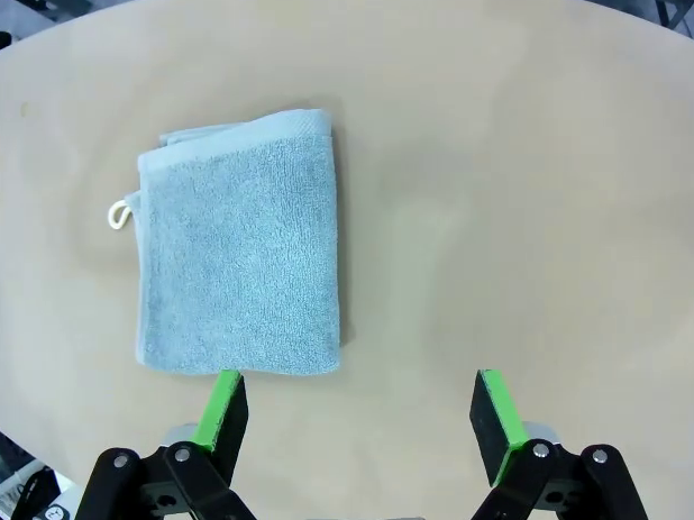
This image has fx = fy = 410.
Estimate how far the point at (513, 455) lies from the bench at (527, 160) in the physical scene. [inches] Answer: Roughly 8.6 inches in a straight line.
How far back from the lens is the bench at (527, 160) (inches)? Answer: Close to 10.3 inches.
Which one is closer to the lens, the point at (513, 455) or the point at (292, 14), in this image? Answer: The point at (513, 455) is the nearer one.
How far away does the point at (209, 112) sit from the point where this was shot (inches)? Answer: About 12.1 inches from the camera.
